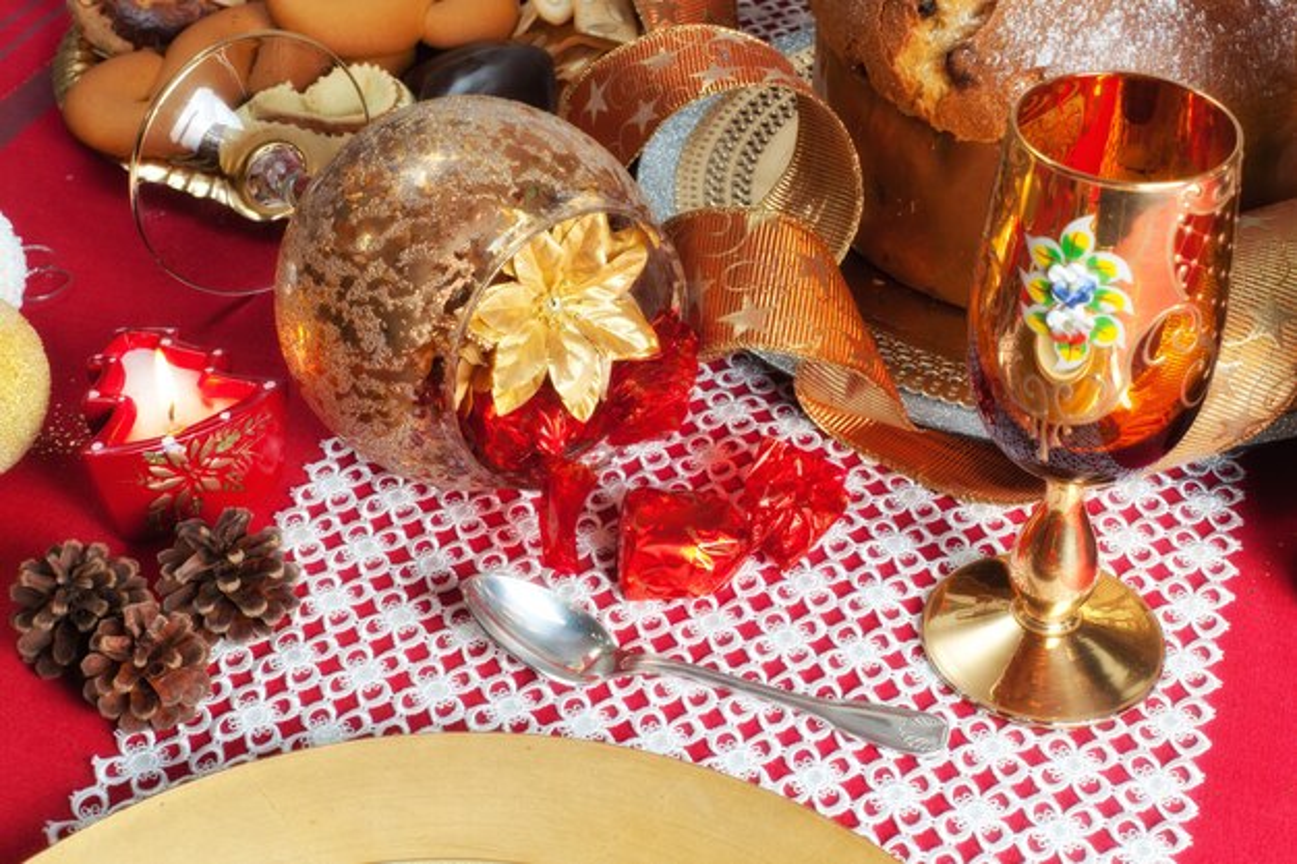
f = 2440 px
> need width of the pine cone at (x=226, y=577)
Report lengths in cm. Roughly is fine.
4 centimeters
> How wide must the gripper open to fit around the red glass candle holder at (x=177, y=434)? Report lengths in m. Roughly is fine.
0.06 meters
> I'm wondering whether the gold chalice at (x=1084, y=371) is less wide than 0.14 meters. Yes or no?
yes
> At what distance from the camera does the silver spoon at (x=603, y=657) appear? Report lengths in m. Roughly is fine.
0.63 meters
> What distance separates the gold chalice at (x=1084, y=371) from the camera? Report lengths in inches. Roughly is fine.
22 inches
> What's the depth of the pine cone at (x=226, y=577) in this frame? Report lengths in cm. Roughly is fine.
64 centimeters
